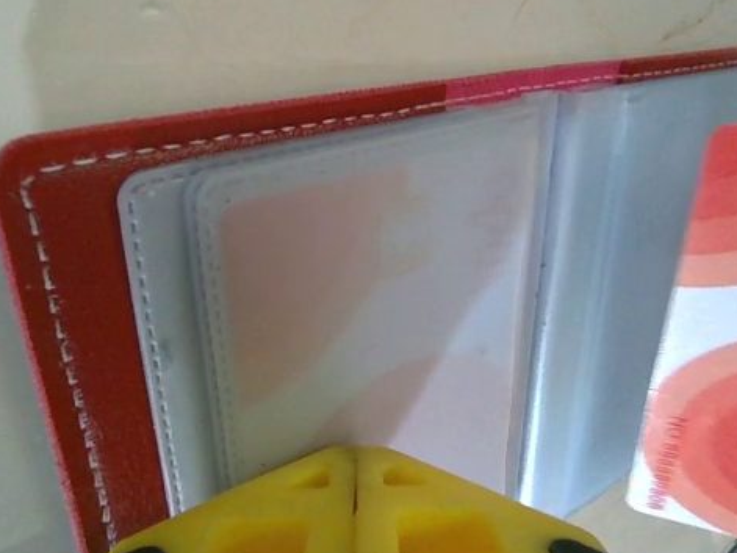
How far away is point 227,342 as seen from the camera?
76mm

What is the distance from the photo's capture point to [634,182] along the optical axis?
0.11 metres

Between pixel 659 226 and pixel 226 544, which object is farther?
pixel 659 226

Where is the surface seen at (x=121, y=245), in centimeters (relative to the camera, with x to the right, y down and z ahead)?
(-2.7, -0.3, 6.5)

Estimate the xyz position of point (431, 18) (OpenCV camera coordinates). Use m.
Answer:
(0.009, -0.036, 0.085)

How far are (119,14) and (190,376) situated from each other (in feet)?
0.14

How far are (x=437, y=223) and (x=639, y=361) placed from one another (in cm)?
7.3

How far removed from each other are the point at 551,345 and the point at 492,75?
5.1 cm

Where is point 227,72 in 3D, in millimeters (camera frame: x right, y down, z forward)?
(-17, -24, 71)

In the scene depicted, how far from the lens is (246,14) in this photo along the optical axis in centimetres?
7.0

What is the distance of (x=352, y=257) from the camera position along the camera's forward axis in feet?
0.27

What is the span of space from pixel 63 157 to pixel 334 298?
3.7 centimetres

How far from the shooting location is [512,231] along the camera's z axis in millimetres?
99

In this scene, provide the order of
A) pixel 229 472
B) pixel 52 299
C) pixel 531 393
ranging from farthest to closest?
pixel 531 393, pixel 229 472, pixel 52 299

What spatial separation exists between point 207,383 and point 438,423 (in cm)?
4.4

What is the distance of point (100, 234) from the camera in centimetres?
6.4

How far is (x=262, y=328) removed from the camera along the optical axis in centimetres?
7.8

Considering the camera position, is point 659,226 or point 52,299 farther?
point 659,226

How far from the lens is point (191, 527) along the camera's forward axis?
6.9 cm

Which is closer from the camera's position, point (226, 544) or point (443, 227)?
point (226, 544)

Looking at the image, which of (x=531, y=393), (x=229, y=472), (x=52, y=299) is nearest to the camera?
(x=52, y=299)

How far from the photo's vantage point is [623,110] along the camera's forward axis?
0.343 feet

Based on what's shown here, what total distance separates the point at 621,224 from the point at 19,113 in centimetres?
9.9
